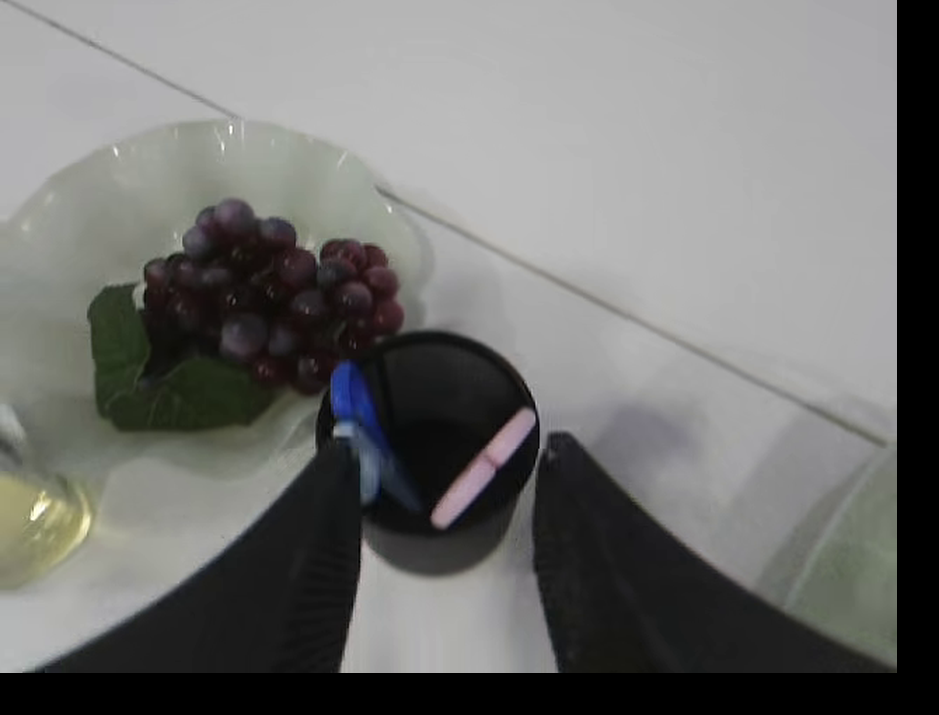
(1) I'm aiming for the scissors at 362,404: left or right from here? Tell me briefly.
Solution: Easy: left.
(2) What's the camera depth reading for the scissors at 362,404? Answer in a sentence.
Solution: The camera is 25.2 cm from the scissors at 362,404.
